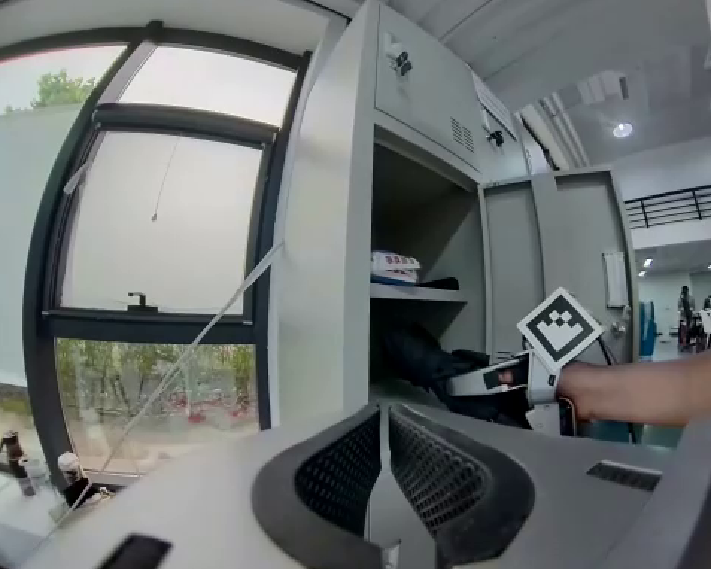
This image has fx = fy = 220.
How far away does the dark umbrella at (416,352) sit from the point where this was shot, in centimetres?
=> ~31.6 cm
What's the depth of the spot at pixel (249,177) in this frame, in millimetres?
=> ~859 mm
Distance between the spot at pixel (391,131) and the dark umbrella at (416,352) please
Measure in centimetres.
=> ~31.9 cm
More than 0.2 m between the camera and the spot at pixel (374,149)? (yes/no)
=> yes
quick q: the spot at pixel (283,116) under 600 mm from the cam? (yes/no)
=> no
